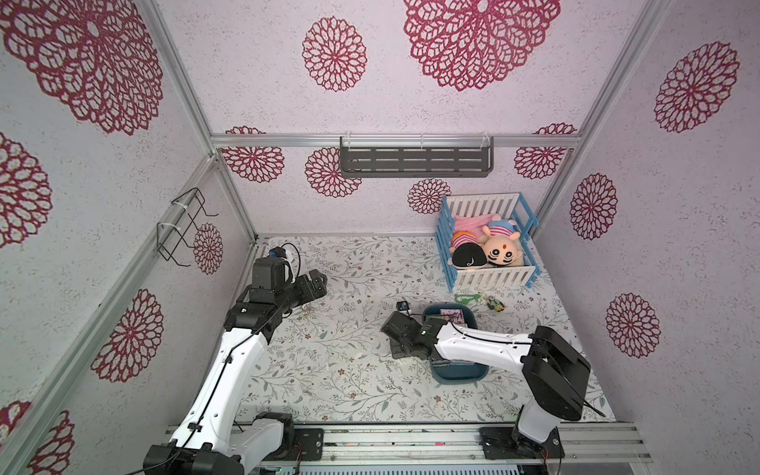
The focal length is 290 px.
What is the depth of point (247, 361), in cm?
47.3
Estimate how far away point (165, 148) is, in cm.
77.3
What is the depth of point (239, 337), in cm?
49.3
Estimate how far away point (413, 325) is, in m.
0.684
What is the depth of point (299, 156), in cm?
101.0
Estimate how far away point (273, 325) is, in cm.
54.1
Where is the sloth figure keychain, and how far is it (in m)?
(496, 305), 1.009 m
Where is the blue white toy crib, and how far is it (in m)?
(514, 206), 1.126 m
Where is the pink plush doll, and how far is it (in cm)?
(469, 228), 113.9 cm
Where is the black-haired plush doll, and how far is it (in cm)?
(468, 253), 101.6 cm
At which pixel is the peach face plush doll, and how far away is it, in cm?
(499, 238), 104.2 cm
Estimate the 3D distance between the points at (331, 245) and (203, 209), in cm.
47.4
